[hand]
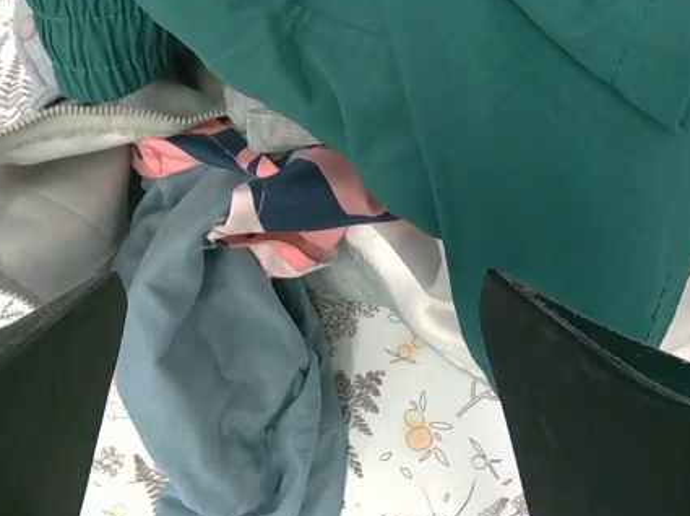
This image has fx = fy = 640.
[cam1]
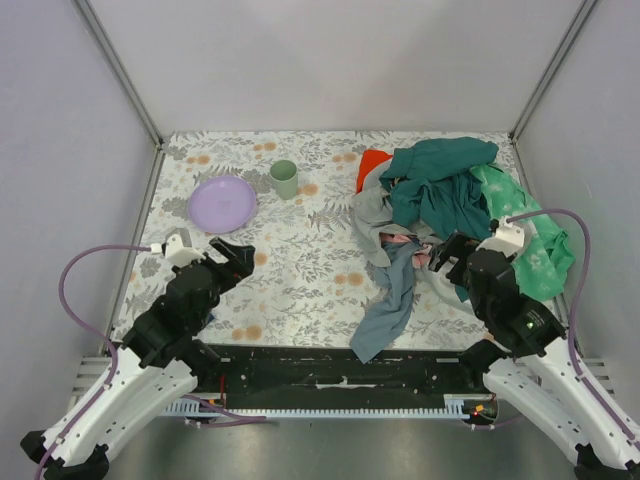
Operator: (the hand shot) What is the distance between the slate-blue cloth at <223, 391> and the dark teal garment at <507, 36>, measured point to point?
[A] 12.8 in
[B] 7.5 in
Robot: B
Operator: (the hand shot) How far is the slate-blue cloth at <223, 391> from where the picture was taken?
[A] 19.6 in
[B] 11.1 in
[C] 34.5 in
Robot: B
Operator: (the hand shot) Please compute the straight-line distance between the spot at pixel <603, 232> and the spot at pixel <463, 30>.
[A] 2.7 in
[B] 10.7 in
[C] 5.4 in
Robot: A
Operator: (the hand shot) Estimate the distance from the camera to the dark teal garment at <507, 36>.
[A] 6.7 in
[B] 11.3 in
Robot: A
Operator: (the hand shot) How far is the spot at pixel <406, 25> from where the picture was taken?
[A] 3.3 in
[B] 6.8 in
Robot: B
